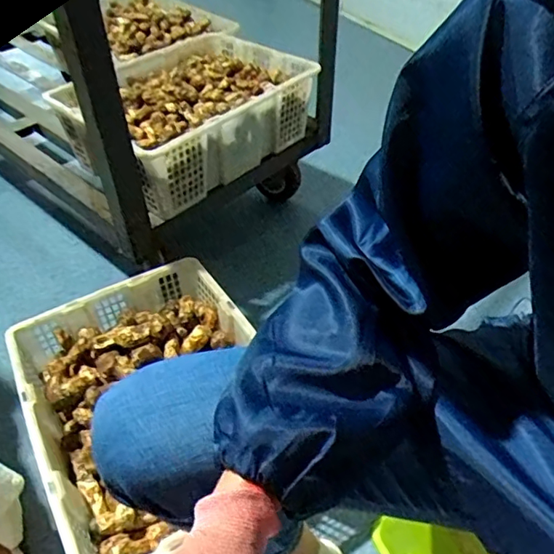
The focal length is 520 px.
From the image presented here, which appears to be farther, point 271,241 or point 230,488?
point 271,241

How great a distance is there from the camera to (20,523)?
2.340ft

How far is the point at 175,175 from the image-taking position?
92.9 cm

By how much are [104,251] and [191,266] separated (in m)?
0.28

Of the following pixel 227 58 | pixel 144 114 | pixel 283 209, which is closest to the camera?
pixel 144 114

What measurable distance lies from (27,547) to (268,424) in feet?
2.03

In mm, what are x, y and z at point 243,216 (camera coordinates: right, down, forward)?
(-75, -137, 1183)

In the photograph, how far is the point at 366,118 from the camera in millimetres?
1420

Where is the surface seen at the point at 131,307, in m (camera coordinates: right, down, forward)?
(-0.274, 0.057, 0.989)

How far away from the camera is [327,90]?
1163 millimetres

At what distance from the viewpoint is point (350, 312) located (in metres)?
0.36

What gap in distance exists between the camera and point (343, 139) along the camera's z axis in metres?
1.35

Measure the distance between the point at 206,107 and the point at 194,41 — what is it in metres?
0.36

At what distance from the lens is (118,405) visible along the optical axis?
1.260 feet

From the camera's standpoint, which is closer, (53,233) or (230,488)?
(230,488)

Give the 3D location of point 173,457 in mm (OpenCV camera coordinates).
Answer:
(-72, 126, 365)

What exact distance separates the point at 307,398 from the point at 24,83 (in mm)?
1509

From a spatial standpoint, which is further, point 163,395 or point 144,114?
point 144,114

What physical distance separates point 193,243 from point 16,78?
87.3 centimetres

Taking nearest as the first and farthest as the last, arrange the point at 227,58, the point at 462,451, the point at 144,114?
1. the point at 462,451
2. the point at 144,114
3. the point at 227,58

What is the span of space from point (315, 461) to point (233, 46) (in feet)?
3.56

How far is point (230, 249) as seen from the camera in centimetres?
121.9

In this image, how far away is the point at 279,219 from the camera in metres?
1.31
